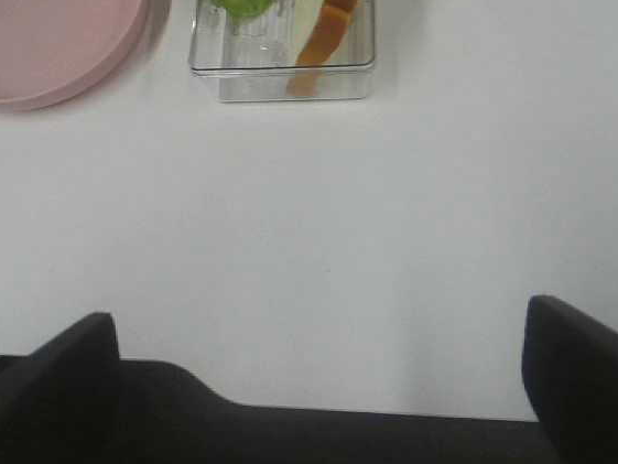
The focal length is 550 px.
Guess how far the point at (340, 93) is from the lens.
39.5 cm
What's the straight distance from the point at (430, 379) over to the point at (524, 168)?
15.3 cm
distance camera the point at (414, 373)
34.0 cm
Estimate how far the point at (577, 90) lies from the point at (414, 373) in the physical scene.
22.5 cm
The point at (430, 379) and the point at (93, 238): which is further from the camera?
the point at (93, 238)
